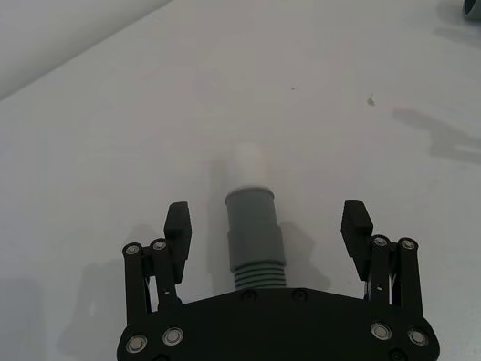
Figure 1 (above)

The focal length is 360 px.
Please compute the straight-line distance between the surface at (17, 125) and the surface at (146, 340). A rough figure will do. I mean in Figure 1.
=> 17 cm.
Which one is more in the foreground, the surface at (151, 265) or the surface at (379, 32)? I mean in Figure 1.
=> The surface at (151, 265).
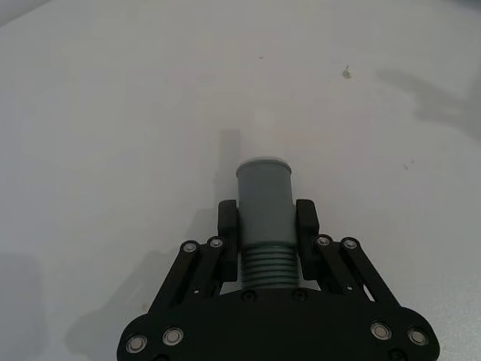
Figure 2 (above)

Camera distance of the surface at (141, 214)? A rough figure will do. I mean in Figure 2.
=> 16 cm.
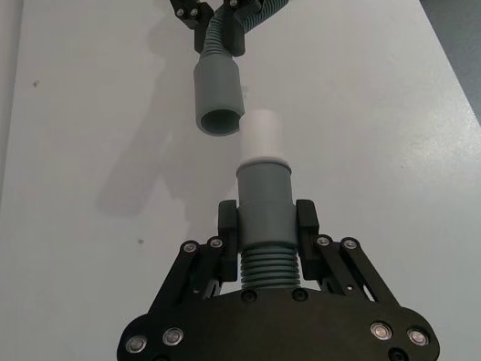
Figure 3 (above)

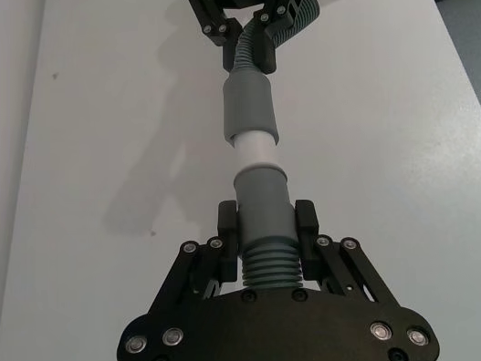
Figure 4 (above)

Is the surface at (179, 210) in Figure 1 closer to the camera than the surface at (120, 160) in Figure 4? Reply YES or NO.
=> YES.
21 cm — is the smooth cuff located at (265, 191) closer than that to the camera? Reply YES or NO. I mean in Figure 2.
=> YES.
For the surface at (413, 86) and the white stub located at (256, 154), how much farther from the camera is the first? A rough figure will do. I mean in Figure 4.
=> 16 cm.
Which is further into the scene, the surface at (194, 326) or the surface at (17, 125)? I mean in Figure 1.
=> The surface at (17, 125).
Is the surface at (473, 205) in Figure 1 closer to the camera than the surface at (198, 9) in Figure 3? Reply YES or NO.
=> YES.
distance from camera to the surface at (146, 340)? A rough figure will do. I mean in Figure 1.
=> 10 cm.
